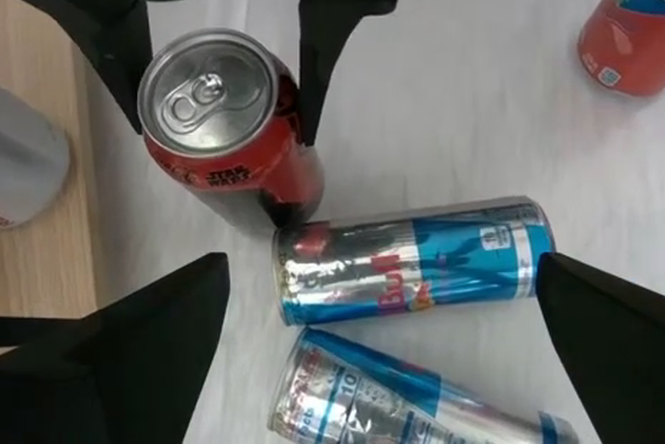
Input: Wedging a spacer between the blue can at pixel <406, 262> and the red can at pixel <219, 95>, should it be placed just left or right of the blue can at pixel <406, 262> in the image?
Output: left
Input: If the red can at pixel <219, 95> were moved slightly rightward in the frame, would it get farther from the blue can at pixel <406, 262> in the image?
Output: no
